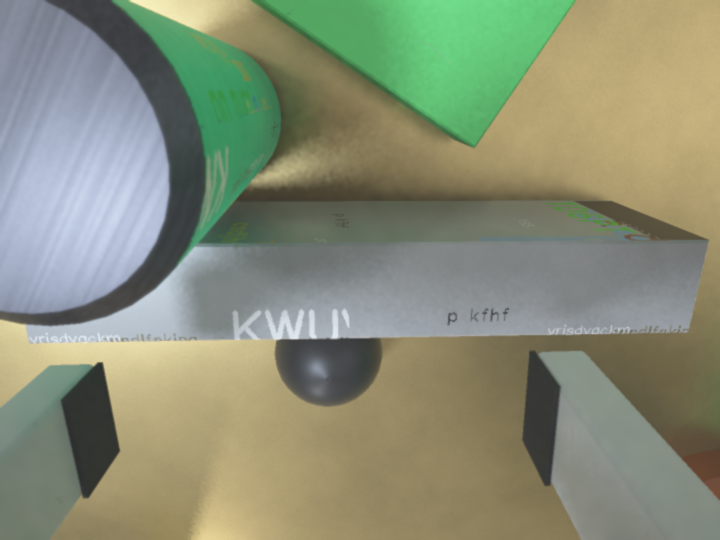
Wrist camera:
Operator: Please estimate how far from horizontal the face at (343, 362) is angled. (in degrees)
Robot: 23°
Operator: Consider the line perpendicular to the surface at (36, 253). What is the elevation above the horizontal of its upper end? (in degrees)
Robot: 90°
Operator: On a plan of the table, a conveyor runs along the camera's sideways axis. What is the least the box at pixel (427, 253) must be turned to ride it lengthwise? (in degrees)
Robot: 0°
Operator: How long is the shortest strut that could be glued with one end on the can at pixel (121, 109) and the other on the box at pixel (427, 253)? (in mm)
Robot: 6mm
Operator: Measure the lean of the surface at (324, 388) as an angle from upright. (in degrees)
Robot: 78°
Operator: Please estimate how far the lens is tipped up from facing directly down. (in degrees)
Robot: 19°
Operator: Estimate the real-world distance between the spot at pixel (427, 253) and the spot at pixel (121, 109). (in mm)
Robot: 101mm
